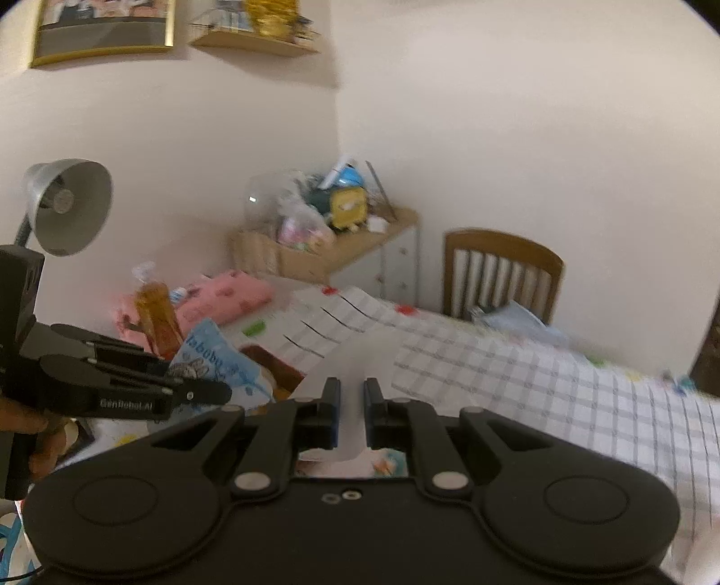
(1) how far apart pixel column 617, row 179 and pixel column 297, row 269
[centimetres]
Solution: 104.6 centimeters.
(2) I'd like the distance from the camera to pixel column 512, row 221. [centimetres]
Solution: 105.0 centimeters.
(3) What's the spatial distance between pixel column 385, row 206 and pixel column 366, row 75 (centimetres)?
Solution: 54.4 centimeters.
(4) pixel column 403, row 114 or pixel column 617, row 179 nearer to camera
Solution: Pixel column 617, row 179.
